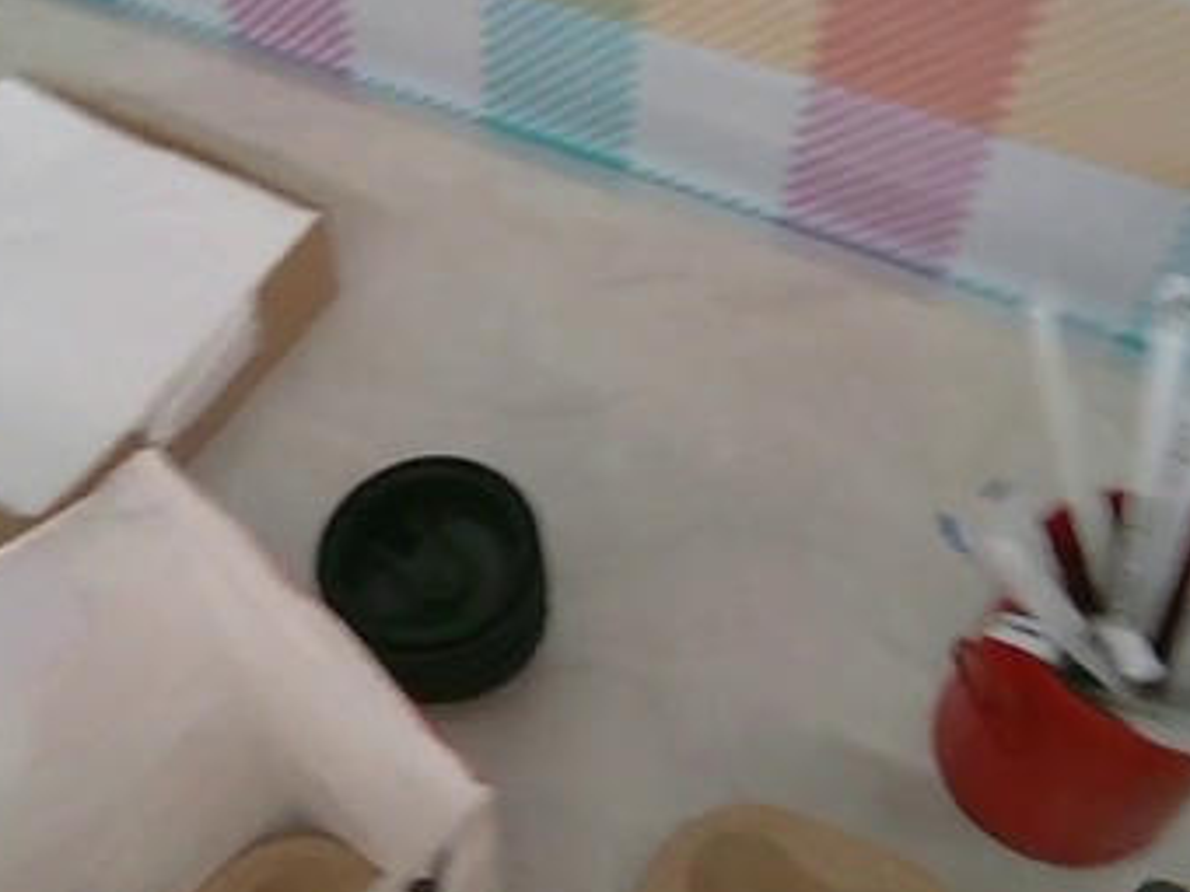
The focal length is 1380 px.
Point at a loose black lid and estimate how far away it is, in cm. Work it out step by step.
Position in the image: (432, 575)
Endpoints: (364, 481), (528, 663)
Size in the image = √((528 − 364)² + (663 − 481)²) = 245 px
Real size ≈ 9.8 cm
Depth = focal length × real size / size in the image = 1380 × 9.8 / 245 = 55.2 cm
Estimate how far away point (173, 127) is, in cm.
77.3
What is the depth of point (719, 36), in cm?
65.4
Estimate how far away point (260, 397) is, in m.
0.657
